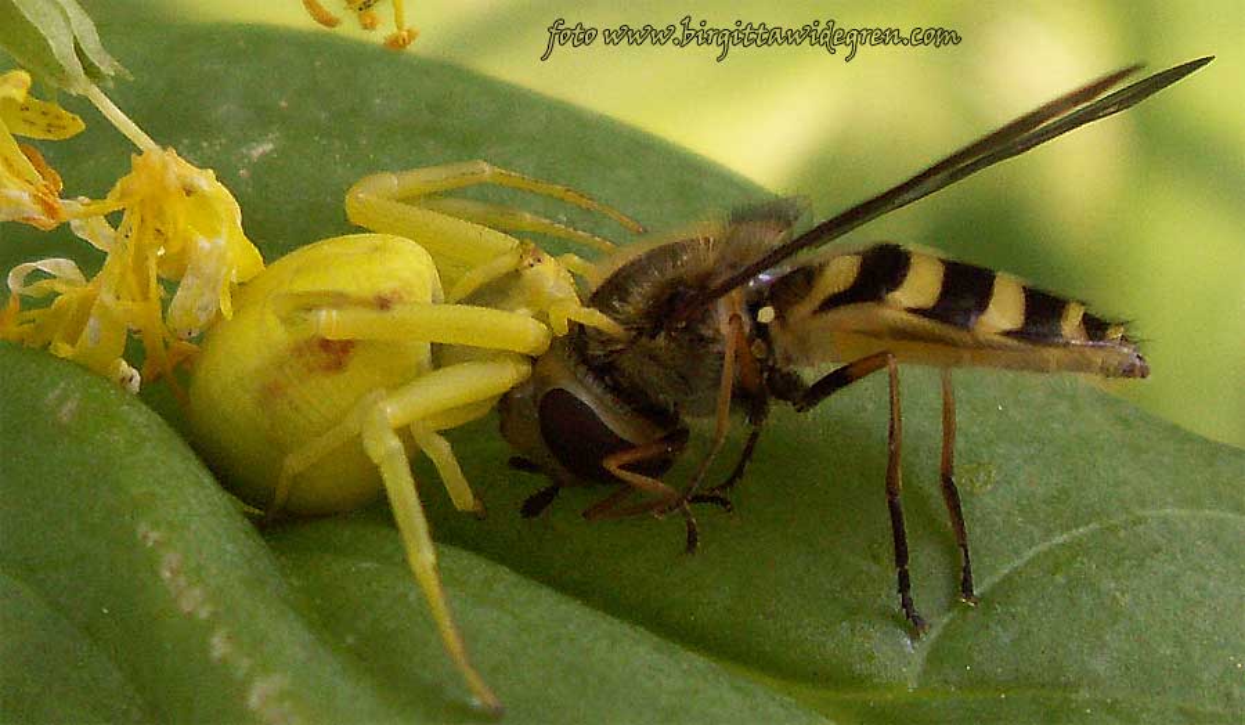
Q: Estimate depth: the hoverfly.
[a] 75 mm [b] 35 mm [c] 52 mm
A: b
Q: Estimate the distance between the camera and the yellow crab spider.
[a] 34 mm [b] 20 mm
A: a
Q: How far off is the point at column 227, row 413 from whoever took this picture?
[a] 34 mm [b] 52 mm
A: a
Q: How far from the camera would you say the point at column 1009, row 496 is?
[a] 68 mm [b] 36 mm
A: b
